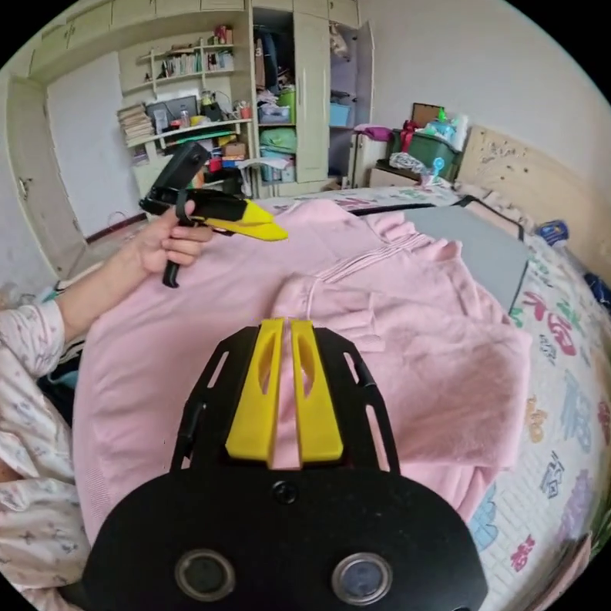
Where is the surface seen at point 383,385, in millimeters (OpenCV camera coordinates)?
(93, 92, 237)

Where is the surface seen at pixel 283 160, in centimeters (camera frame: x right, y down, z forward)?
(-19.6, -144.7, 192.0)

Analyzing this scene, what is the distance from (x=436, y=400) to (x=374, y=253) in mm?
322

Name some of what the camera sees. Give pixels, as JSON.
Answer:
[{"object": "printed cover", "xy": [573, 414]}]

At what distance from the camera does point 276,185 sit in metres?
2.569

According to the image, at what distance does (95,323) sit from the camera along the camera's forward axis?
301 mm

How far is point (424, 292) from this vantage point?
1.229ft

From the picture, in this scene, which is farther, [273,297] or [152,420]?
[273,297]

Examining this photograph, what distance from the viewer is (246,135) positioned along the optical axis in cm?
202.8

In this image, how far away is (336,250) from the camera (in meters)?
0.468

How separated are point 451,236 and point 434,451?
737 mm

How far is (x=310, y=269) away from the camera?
1.335 ft

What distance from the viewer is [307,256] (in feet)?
1.458

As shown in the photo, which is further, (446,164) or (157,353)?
(446,164)

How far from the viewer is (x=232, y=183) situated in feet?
7.701

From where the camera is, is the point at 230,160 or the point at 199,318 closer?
the point at 199,318

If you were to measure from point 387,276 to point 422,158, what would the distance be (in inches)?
81.03

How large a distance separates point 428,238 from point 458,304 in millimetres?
247
